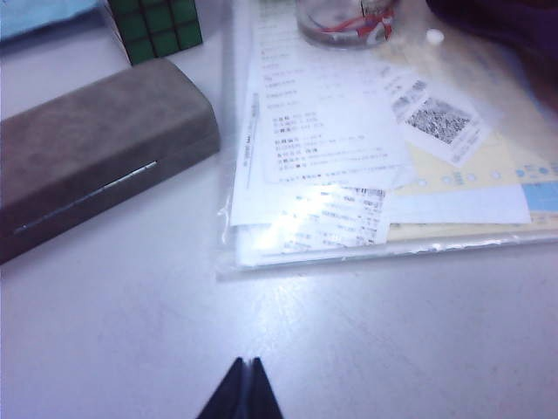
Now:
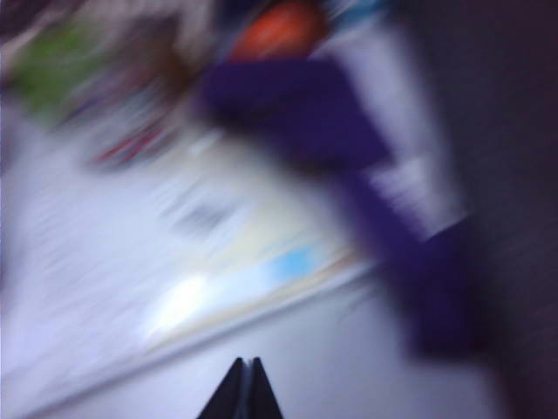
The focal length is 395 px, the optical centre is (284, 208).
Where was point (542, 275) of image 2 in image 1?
out of view
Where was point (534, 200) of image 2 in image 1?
out of view
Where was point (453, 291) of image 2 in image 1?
out of view
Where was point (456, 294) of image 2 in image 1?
out of view
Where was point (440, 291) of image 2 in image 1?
out of view
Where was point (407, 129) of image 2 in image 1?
out of view
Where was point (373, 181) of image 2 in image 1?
out of view
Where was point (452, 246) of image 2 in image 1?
out of view
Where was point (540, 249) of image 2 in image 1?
out of view
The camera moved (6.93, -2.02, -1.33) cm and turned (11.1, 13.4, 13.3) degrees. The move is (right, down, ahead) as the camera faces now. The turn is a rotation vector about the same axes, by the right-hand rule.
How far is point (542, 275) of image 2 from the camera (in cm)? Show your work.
In image 1: out of view, so can't triangulate
Depth ≈ 18.3 cm
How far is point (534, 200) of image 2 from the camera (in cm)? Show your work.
In image 1: out of view, so can't triangulate
Depth ≈ 20.7 cm
